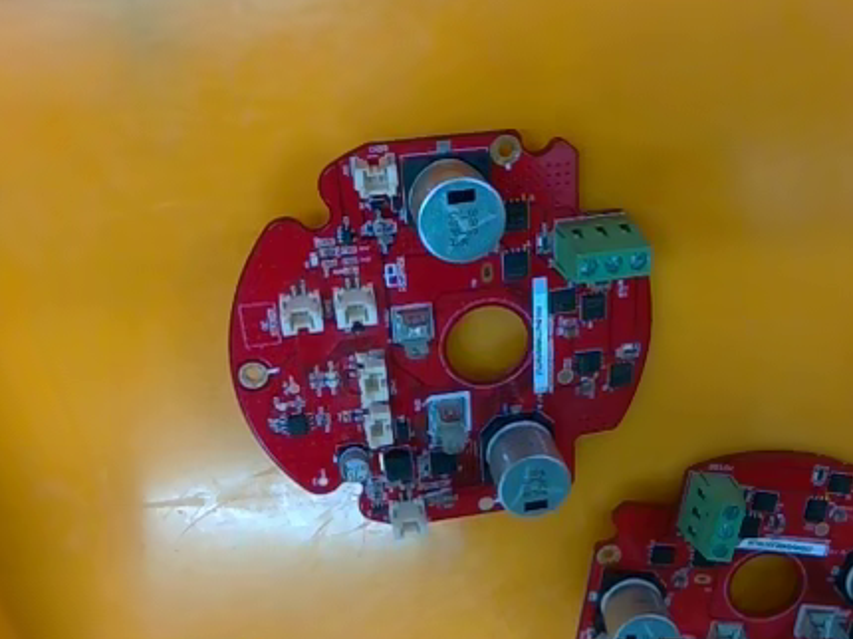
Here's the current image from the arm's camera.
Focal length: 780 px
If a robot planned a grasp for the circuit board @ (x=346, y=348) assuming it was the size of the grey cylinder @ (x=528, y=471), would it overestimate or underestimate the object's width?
underestimate

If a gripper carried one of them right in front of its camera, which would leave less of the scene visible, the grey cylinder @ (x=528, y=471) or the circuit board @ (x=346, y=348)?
the circuit board

